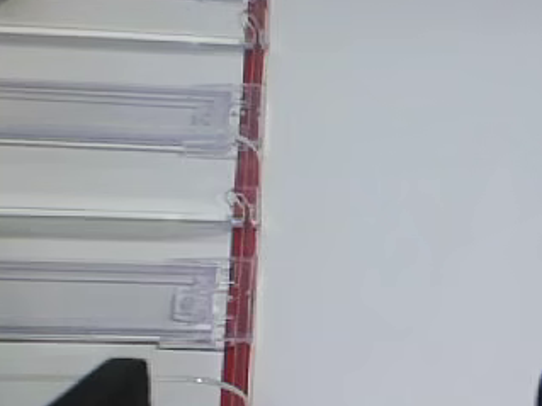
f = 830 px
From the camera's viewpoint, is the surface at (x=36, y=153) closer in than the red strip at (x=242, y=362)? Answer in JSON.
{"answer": false}
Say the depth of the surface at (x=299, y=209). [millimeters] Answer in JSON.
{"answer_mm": 366}
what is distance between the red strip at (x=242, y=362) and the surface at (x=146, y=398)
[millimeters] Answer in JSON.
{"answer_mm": 201}
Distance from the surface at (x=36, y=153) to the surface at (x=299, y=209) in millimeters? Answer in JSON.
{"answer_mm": 120}
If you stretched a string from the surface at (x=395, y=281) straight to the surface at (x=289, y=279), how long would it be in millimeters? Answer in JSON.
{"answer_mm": 44}
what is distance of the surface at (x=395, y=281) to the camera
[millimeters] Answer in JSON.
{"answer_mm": 342}
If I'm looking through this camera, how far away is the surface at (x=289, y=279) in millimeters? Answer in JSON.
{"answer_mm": 342}
